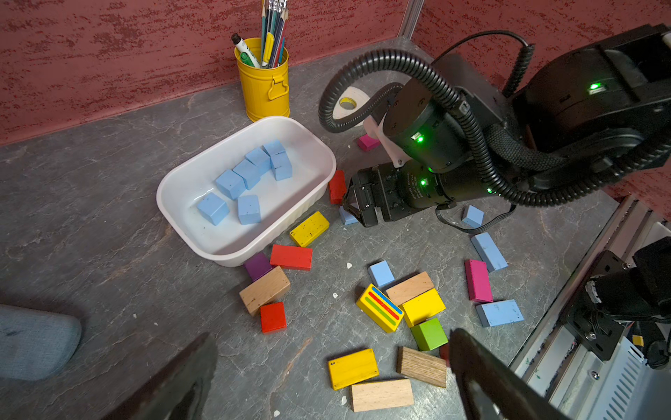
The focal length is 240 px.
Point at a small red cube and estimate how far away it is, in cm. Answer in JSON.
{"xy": [273, 318], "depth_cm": 29.3}
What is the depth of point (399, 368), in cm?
30.3
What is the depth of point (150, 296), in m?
0.31
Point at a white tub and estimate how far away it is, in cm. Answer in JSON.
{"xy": [229, 242], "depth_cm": 35.9}
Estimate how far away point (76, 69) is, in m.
0.39
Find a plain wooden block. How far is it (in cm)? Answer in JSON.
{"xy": [385, 394], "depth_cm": 28.3}
